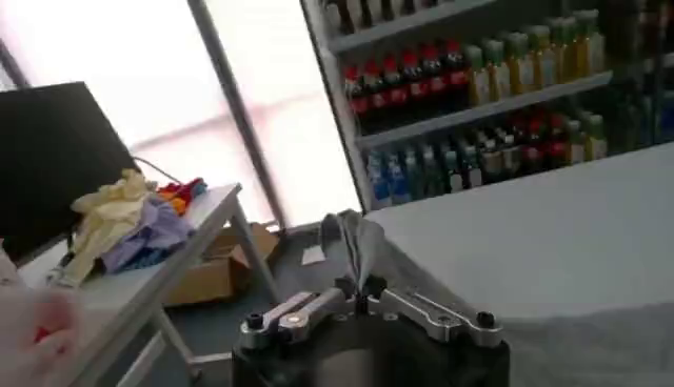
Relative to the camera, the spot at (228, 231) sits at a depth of 229 cm.
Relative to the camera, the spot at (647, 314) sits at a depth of 29 cm.
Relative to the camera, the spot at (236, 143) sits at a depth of 210 cm.
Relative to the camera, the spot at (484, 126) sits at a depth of 147 cm.
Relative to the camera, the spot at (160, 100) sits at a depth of 204 cm.
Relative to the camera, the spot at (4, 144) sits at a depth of 71 cm.
